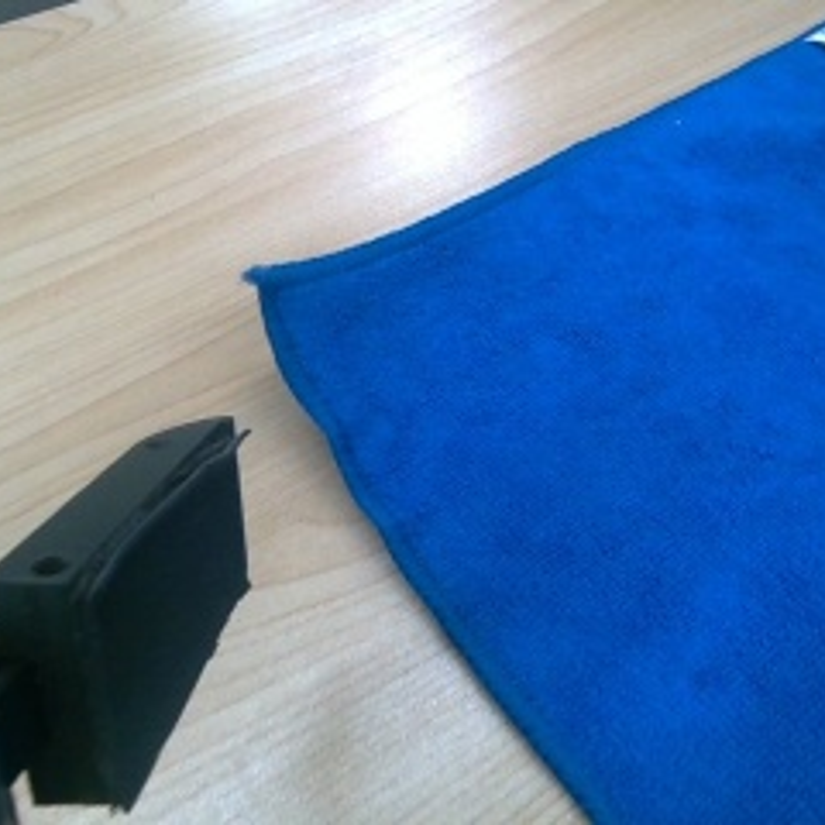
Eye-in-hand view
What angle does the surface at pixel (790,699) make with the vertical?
89 degrees
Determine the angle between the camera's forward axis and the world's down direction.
33 degrees
